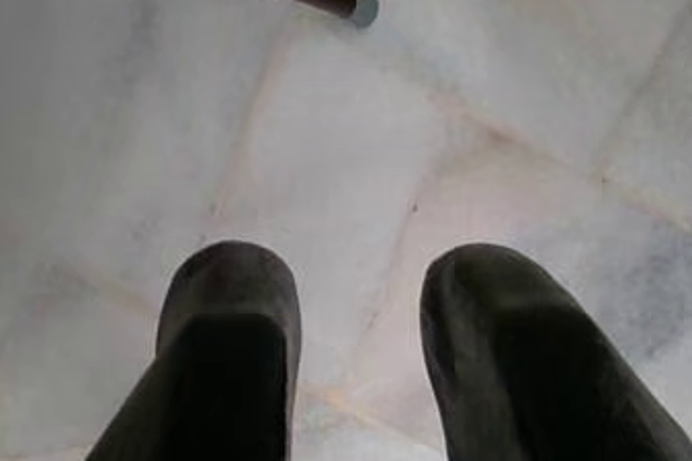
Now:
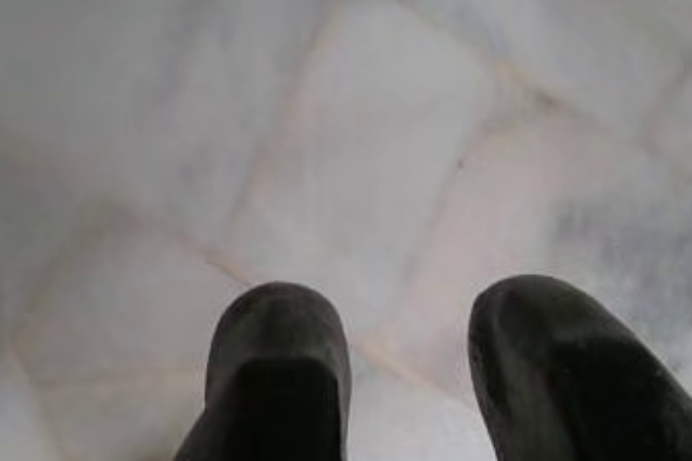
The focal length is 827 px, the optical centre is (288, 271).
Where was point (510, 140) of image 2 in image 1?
[463, 180]
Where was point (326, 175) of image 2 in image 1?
[280, 227]
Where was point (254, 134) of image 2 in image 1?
[204, 189]
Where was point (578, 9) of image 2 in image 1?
[526, 40]
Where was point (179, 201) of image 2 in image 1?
[131, 263]
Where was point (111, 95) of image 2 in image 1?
[52, 156]
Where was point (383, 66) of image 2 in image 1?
[331, 111]
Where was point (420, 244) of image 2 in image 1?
[378, 292]
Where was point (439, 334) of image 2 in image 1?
[401, 381]
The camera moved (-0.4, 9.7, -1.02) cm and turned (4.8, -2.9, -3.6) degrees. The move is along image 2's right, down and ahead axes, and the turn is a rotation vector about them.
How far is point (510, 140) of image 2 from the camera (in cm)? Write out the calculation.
Same point in image 1: (463, 180)
Lens distortion: small
With the camera's turn undone = (463, 180) rotated by (-4.8, 2.9, 3.6) degrees = (509, 261)
Disparity in y = 261 - 140 = 121 px
Pixels from centre = 261 - 271 = -10 px
Depth = (focal length * move down - pixels from centre * move ahead) / disparity = (827 * 9.7 - (-10) * (-1.02)) / 121 = (8021.9 - 10.2) / 121 = 8011.7 / 121 = 66.2 cm
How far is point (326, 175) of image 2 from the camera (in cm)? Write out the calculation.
Same point in image 1: (280, 227)
Lens distortion: small
With the camera's turn undone = (280, 227) rotated by (-4.8, 2.9, 3.6) degrees = (322, 297)
Disparity in y = 297 - 175 = 122 px
Pixels from centre = 297 - 271 = 26 px
Depth = (focal length * move down - pixels from centre * move ahead) / disparity = (827 * 9.7 - 26 * (-1.02)) / 122 = (8021.9 - (-26.52)) / 122 = 8048.42 / 122 = 66.0 cm
